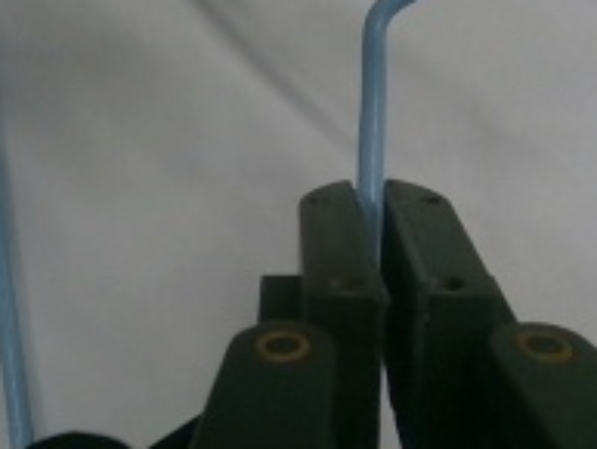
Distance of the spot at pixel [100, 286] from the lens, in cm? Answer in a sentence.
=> The spot at pixel [100, 286] is at a depth of 15.2 cm.
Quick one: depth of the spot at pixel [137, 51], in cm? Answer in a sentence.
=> The spot at pixel [137, 51] sits 17.3 cm from the camera.
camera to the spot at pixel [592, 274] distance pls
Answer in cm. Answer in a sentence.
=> Judging by eye, the spot at pixel [592, 274] is 14.7 cm from the camera.
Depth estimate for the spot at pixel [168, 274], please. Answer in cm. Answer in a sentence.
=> The distance between the camera and the spot at pixel [168, 274] comes out to 15.2 cm.
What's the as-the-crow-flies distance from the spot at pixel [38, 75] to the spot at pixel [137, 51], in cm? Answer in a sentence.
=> The actual distance between the spot at pixel [38, 75] and the spot at pixel [137, 51] is close to 2.6 cm.
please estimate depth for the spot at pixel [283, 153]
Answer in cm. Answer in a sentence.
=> Judging by eye, the spot at pixel [283, 153] is 16.1 cm from the camera.
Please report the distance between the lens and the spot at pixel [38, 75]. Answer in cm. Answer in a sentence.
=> Along the camera's viewing axis, the spot at pixel [38, 75] is 17.1 cm out.
